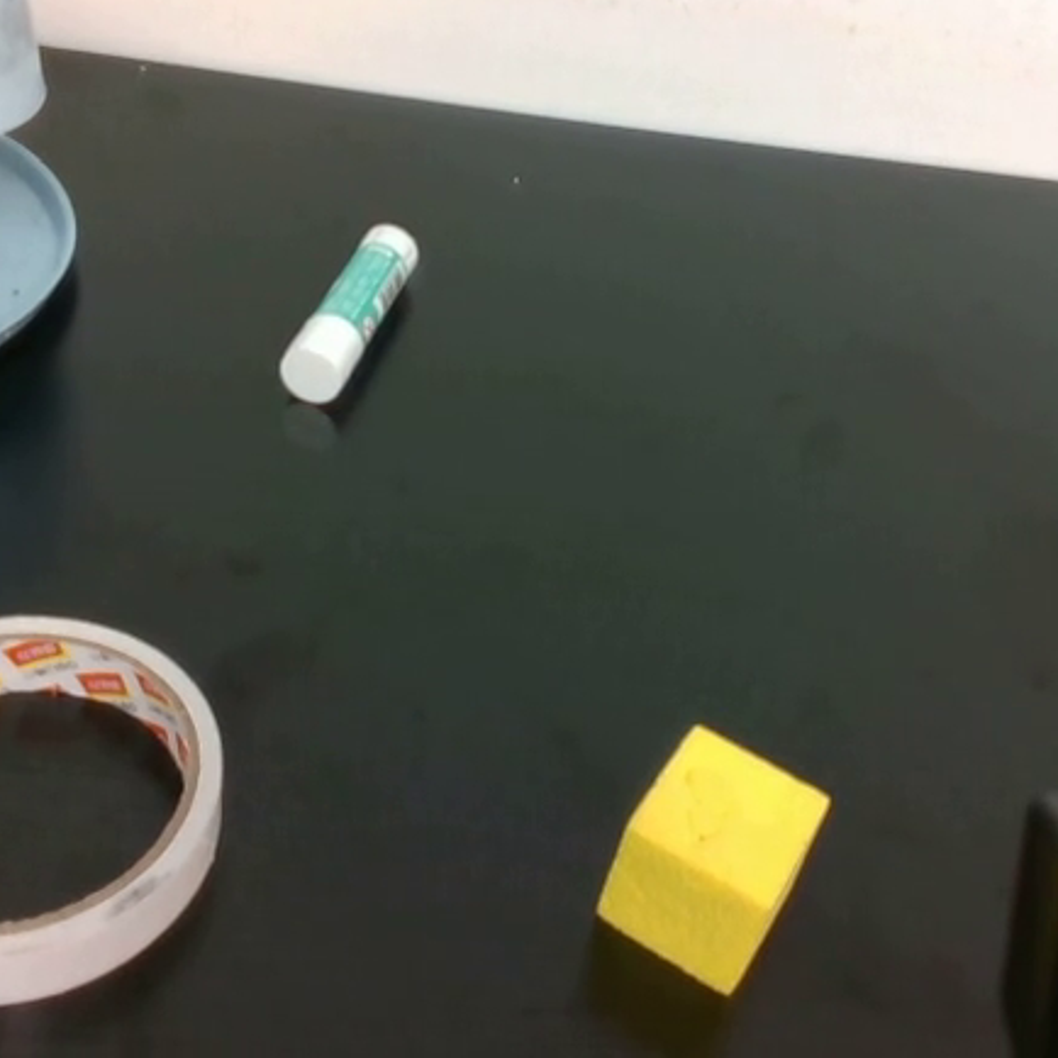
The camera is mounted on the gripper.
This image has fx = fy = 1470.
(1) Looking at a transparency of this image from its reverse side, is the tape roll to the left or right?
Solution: right
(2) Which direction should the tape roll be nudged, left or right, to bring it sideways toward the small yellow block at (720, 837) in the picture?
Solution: right
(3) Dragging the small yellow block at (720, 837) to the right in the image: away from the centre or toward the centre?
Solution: away from the centre
